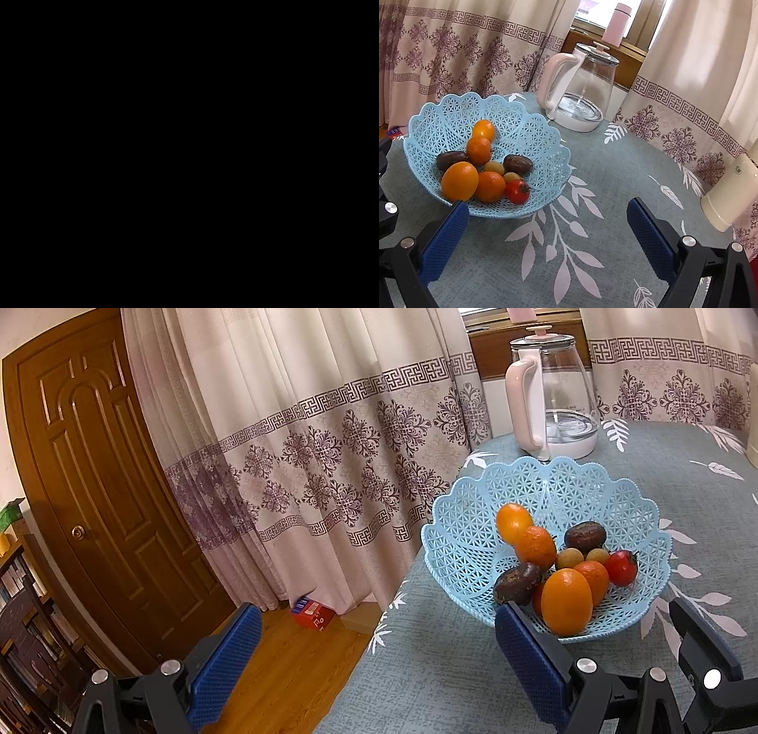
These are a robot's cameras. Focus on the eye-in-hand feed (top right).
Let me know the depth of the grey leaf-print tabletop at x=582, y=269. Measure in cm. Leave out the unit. 20.0
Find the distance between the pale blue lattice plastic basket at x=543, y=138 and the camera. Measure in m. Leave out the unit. 0.305
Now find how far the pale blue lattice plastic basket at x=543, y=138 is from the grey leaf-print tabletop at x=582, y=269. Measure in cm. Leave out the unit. 19.8
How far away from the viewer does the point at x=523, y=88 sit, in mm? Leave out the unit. 645
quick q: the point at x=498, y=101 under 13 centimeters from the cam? No
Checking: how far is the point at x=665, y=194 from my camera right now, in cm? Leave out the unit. 38.8
